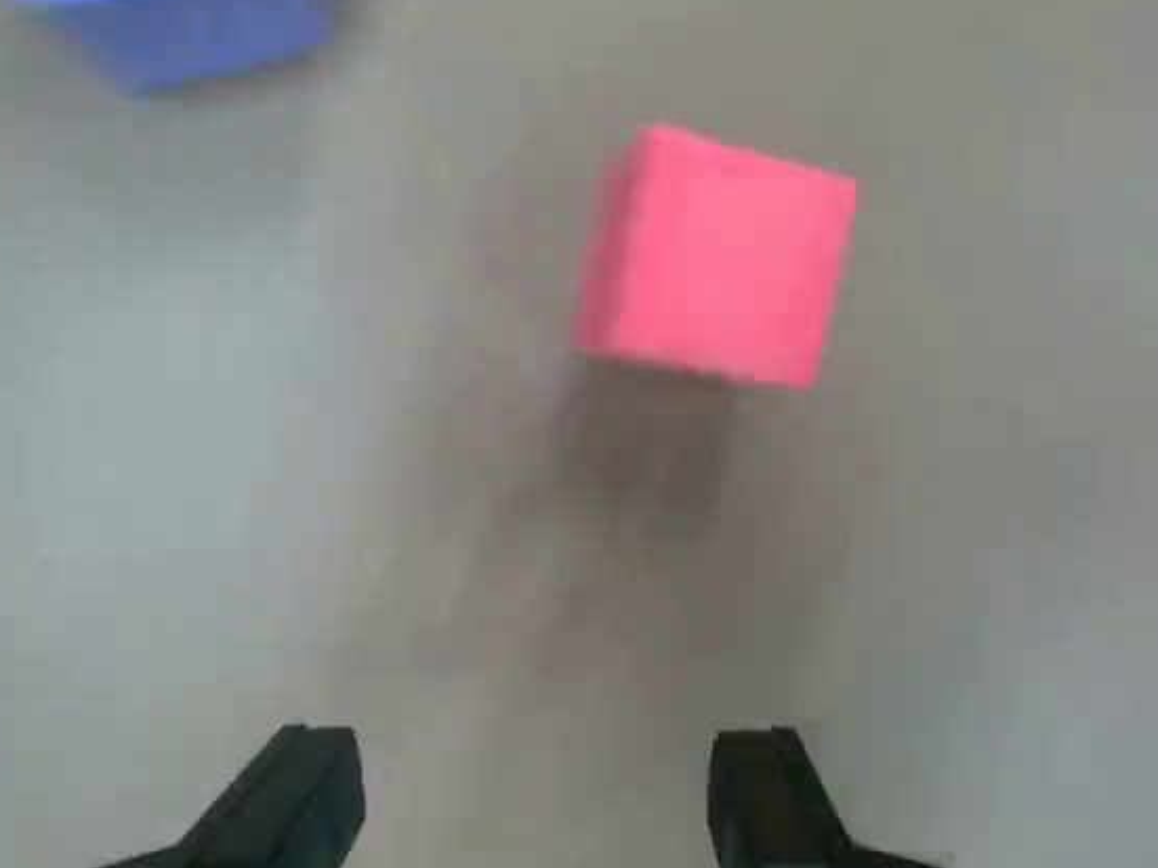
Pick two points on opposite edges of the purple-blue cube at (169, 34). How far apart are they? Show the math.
Actual size ≈ 7.1 cm
Edges: (68, 34), (331, 34)
Size in the image = 331 − 68 = 263 px
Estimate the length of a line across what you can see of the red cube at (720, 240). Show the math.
Actual size ≈ 6.3 cm
Edges: (691, 370), (741, 149)
Size in the image = √((741 − 691)² + (370 − 149)²) = 227 px
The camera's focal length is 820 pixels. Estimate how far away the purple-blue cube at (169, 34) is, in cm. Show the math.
Depth = focal length × actual size / size in the image = 820 × 7.1 / 263 = 22.1 cm
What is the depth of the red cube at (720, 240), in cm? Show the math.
Depth = focal length × actual size / size in the image = 820 × 6.3 / 227 = 22.8 cm
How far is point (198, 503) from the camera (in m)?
0.26
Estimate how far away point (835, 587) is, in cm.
31.7
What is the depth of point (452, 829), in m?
0.29
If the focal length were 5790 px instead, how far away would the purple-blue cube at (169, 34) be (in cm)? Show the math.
Depth = focal length × actual size / size in the image = 5790 × 7.1 / 263 = 156.3 cm
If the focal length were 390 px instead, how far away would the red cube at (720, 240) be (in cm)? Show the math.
Depth = focal length × actual size / size in the image = 390 × 6.3 / 227 = 10.8 cm
